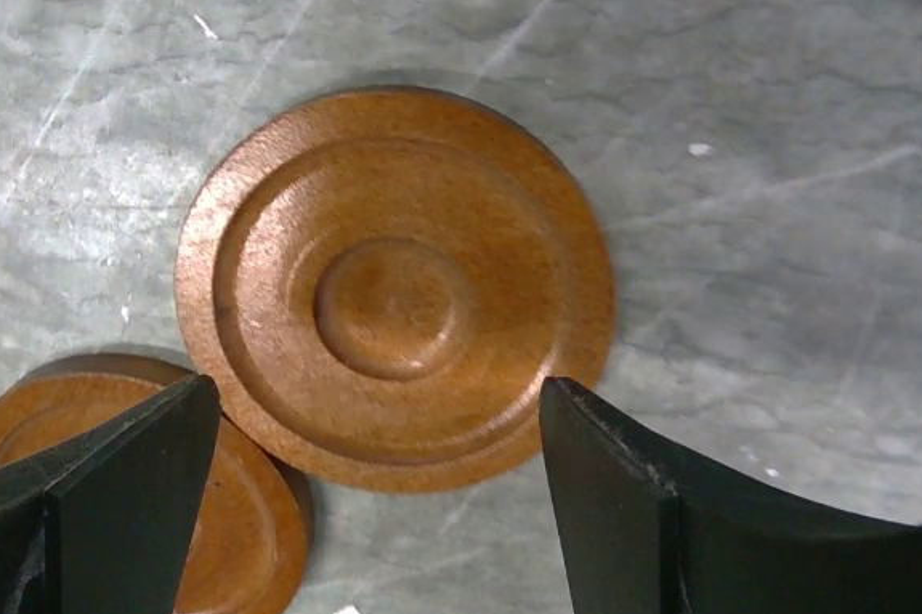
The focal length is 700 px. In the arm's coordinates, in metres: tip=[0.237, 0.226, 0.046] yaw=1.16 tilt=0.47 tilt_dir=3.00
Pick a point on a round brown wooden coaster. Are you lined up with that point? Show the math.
Round brown wooden coaster: at (393, 273)
Spot straight below the gripper: (399, 322)
Error right in the picture ≈ -0.002 m
Error up in the picture ≈ 0.014 m
Picture right, in the arm's axes = (cos(yaw), sin(yaw)) = (cos(1.16), sin(1.16)) = (0.399, 0.917)
Picture up, in the arm's axes = (-sin(yaw), cos(yaw)) = (-0.917, 0.399)
Move = error right × picture right + error up × picture up = -0.002 × (0.399, 0.917) + 0.014 × (-0.917, 0.399) = (-0.014, 0.004) m
Goal = tip + move = (0.237, 0.226) + (-0.014, 0.004) = (0.223, 0.230) m
Length of the move = √((-0.014)² + 0.004²) = 0.015 m
Lined up (within 0.02 m)? 0.015 < 0.02, so yes
